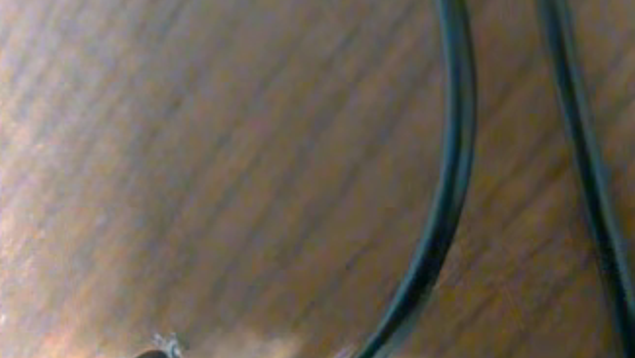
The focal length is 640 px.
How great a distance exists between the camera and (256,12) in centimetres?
11.4

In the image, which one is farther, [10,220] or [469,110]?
[10,220]

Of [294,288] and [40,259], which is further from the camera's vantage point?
[40,259]

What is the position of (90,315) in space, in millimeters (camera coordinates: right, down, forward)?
(-43, 27, 134)

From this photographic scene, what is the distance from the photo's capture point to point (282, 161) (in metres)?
0.114

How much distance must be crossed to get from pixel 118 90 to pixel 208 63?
2.0 centimetres

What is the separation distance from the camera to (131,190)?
0.417 feet

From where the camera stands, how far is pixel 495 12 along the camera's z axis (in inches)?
3.83

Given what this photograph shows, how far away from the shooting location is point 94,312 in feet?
0.437

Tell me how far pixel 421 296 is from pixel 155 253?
52 millimetres

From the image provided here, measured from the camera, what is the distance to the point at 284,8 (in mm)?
112

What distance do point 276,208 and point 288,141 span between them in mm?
12

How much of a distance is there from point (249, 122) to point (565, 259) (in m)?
0.059

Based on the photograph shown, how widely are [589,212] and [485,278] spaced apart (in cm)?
2.0

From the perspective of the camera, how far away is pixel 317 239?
0.370 ft

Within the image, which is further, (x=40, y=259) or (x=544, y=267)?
(x=40, y=259)

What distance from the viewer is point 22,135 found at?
0.446 feet

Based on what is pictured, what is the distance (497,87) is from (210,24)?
0.052 m

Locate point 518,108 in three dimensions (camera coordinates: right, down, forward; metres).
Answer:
(0.032, -0.011, 0.097)

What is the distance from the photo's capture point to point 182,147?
12.2 cm

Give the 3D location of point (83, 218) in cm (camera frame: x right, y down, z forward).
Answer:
(-4.4, 0.8, 13.2)
